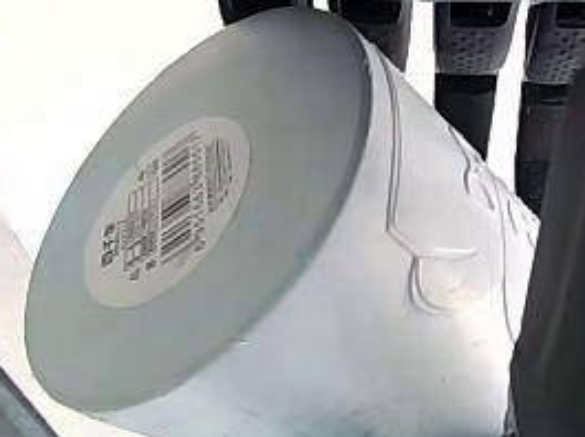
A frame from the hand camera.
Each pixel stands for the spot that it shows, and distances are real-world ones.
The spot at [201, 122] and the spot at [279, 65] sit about 0.016 m from each other.
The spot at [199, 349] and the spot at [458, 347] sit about 0.035 m from each other.
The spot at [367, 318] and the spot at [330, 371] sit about 0.009 m from each other.
